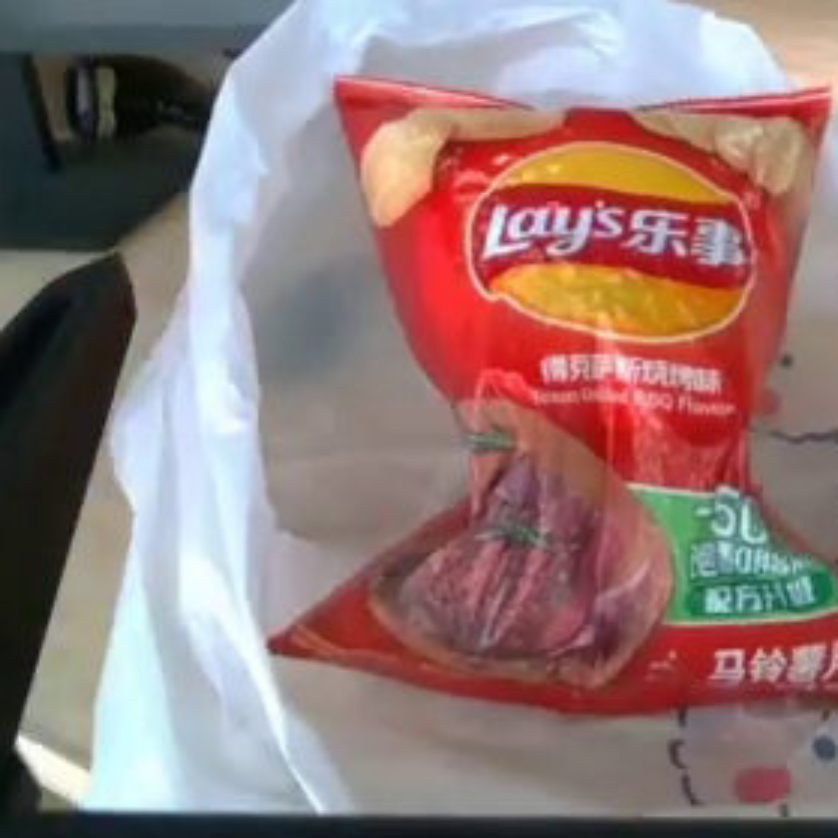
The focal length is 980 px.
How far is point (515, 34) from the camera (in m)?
0.32
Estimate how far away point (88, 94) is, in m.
0.72
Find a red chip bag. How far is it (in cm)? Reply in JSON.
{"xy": [608, 593], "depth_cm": 23.7}
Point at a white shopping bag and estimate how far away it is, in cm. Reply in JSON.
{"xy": [286, 443], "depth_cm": 35.2}
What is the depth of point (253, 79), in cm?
27.7
